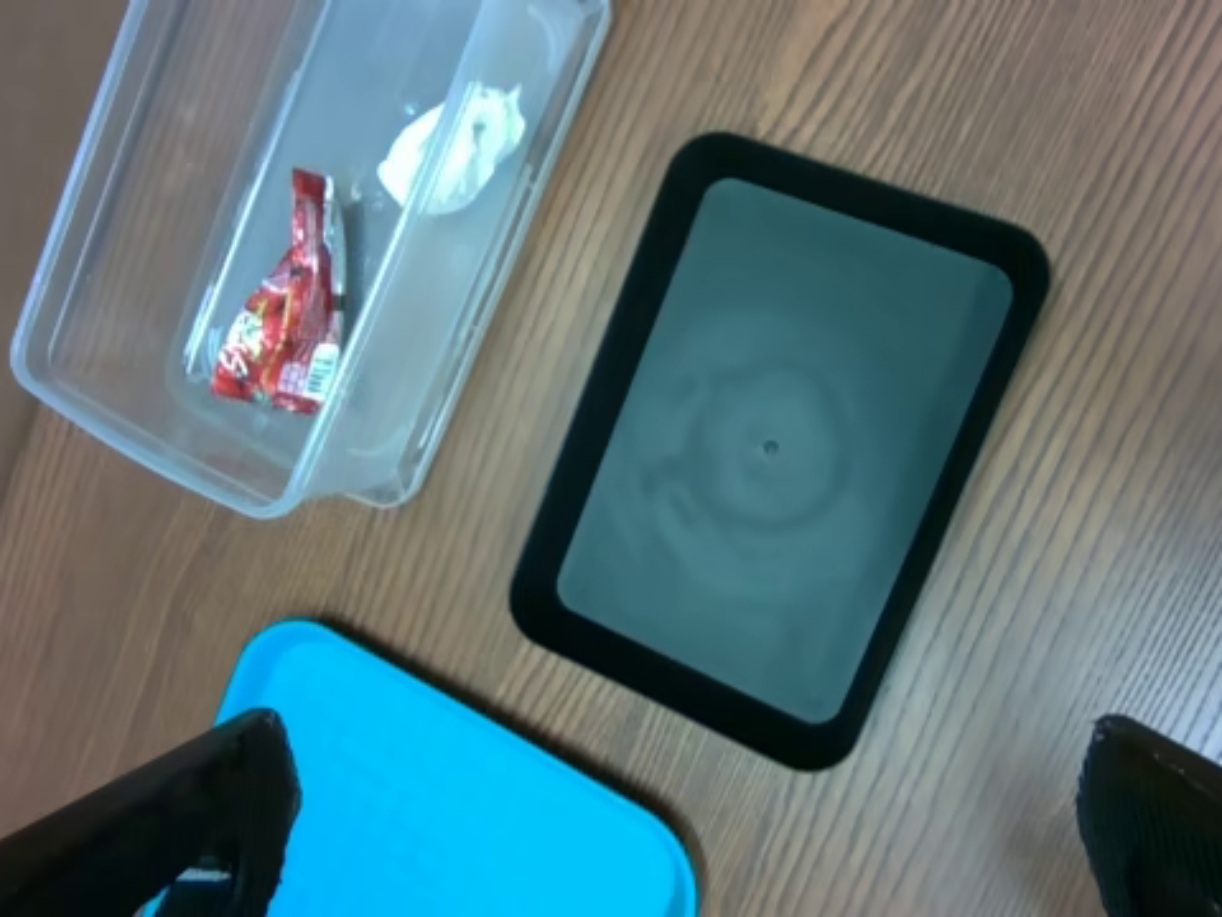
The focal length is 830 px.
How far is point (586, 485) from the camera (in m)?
0.451
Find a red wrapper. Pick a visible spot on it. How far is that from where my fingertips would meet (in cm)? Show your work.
Where the fingertips would meet: pixel (680, 758), depth ≈ 9.5 cm
Red wrapper: pixel (278, 352), depth ≈ 45.6 cm
Ahead = object depth - fingertip depth = 45.6 - 9.5 = 36.1 cm
Right of the fingertips ≈ -22.4 cm
Down from the fingertips ≈ -9.2 cm
Total distance = sqrt(ahead^2 + right^2 + down^2) = sqrt(36.1^2 + (-22.4)^2 + (-9.2)^2) = 43.5 cm
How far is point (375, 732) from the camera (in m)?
0.485
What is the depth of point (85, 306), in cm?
42.9
